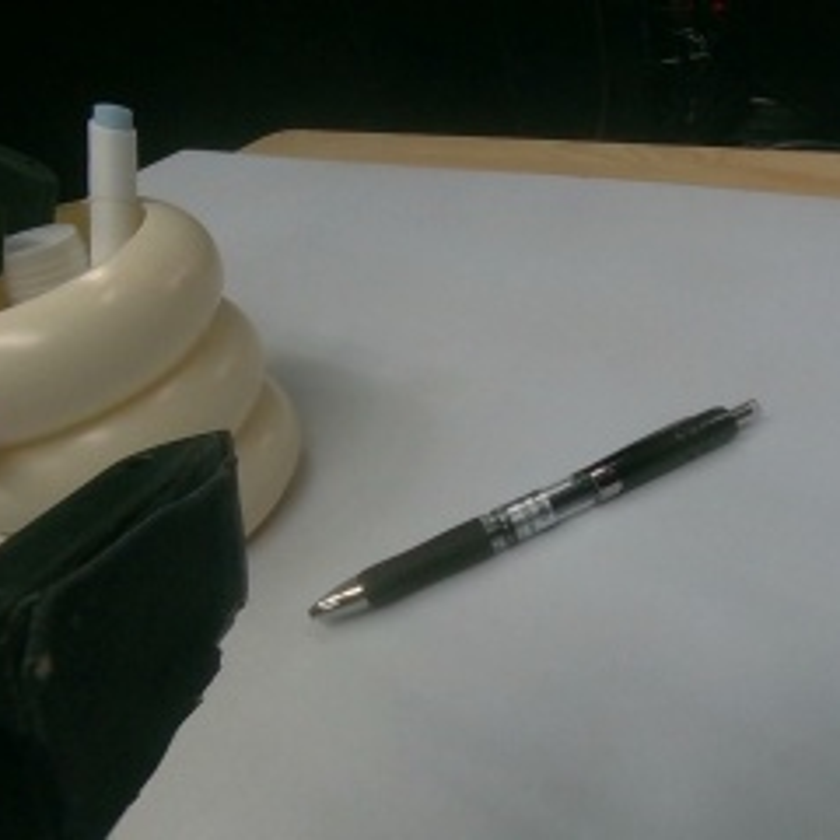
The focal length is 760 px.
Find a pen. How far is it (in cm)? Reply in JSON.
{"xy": [687, 439], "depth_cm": 23.8}
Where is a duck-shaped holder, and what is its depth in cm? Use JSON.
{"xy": [26, 390], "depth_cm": 18.5}
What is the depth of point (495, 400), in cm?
28.6
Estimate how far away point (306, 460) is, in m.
0.28
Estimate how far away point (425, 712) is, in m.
0.19
